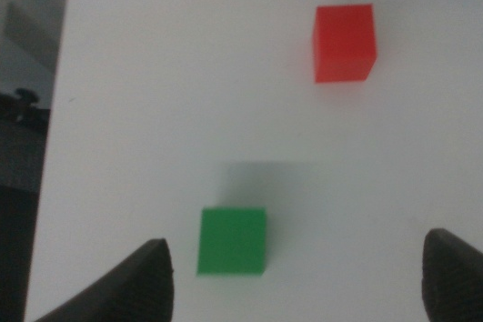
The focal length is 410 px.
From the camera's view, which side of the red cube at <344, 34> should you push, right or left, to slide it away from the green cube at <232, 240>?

left

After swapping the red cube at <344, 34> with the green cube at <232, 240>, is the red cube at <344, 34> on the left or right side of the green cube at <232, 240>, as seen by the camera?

left

